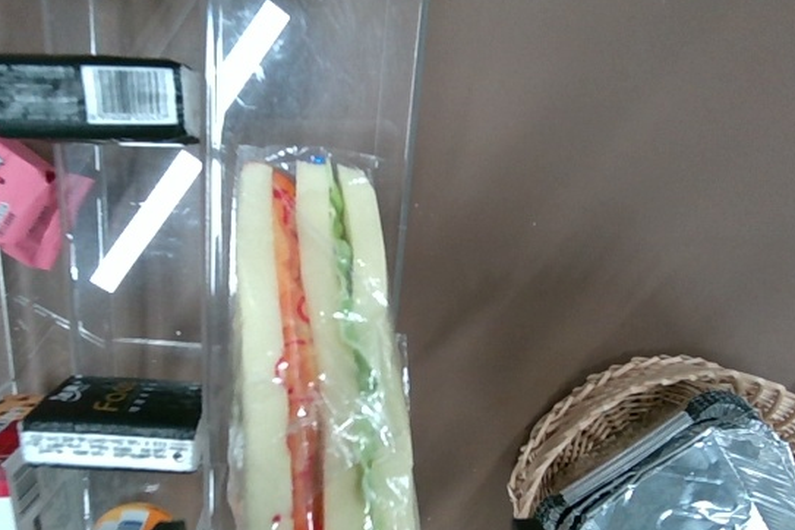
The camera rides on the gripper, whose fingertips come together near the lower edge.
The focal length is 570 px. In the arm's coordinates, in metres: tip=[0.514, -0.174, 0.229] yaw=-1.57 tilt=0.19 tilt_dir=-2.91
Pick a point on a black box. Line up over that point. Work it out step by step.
Black box: pixel (84, 100)
Spot straight below the gripper: (354, 525)
Error right in the picture ≈ -0.097 m
Error up in the picture ≈ 0.119 m
Picture right, in the arm's axes = (cos(yaw), sin(yaw)) = (cos(-1.57), sin(-1.57)) = (0.001, -1.000)
Picture up, in the arm's axes = (-sin(yaw), cos(yaw)) = (1.000, 0.001)
Move = error right · picture right + error up · picture up = -0.097 · (0.001, -1.000) + 0.119 · (1.000, 0.001) = (0.119, 0.097) m
Goal = tip + move = (0.514, -0.174) + (0.119, 0.097) = (0.633, -0.077) m
Distance to move = √(0.119² + 0.097²) = 0.154 m
Lined up before moving (within 0.02 m)? 0.154 ≥ 0.02, so no
